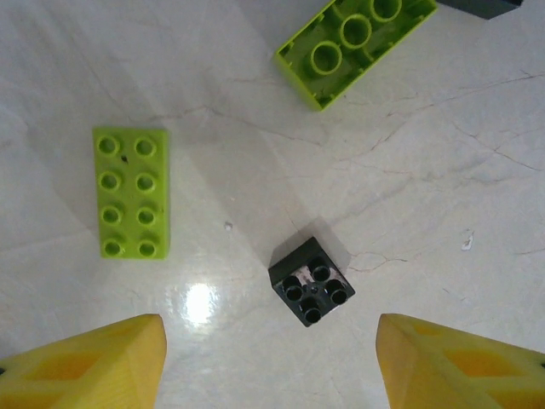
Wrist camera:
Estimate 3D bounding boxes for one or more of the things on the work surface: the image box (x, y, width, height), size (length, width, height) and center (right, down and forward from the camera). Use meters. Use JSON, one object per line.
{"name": "green toy brick", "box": [93, 128, 76, 131], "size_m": [0.061, 0.032, 0.015], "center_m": [-0.066, -0.005, 0.158]}
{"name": "black toy brick", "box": [268, 238, 87, 88], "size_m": [0.032, 0.031, 0.024], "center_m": [0.019, 0.039, 0.174]}

